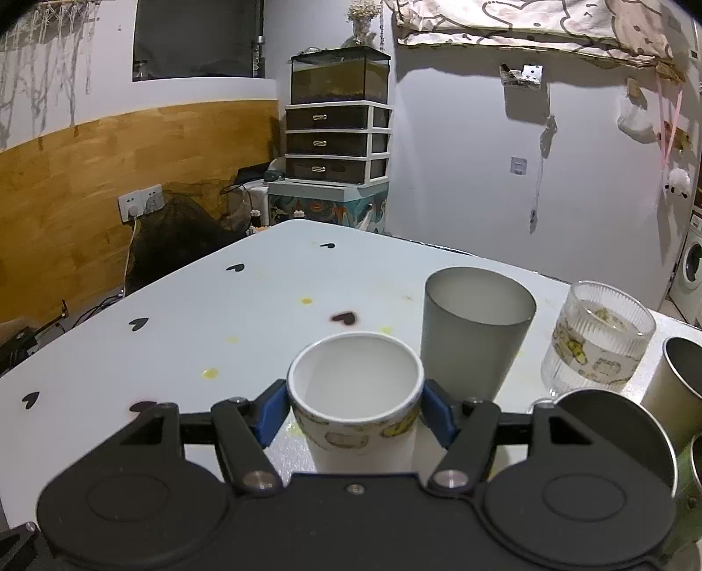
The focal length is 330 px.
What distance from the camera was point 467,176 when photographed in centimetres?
103.1

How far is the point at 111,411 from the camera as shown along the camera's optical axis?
232mm

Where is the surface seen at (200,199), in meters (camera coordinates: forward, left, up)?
(1.042, 0.569, 0.383)

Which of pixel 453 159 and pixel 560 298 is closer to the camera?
pixel 560 298

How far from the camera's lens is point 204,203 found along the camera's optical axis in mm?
1062

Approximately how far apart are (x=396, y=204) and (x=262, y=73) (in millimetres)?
886

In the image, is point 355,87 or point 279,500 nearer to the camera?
point 279,500

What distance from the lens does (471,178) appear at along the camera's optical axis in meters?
1.02

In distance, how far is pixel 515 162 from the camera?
3.029 feet

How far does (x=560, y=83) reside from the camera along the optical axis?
0.70 meters

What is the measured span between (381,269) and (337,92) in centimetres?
80.2

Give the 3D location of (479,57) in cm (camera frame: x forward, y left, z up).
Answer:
(79.1, -40.0, 81.4)

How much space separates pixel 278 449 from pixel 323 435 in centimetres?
12.6

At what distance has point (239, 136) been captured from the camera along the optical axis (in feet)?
3.71

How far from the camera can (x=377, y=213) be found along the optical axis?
1176mm

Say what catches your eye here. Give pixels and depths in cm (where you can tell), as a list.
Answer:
- ribbed glass [597, 343]
- grey tumbler [476, 334]: 18.1 cm
- cup [356, 395]: 15.6 cm

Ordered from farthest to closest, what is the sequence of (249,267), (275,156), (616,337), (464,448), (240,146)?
(275,156), (240,146), (249,267), (616,337), (464,448)

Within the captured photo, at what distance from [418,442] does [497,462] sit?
0.06 m
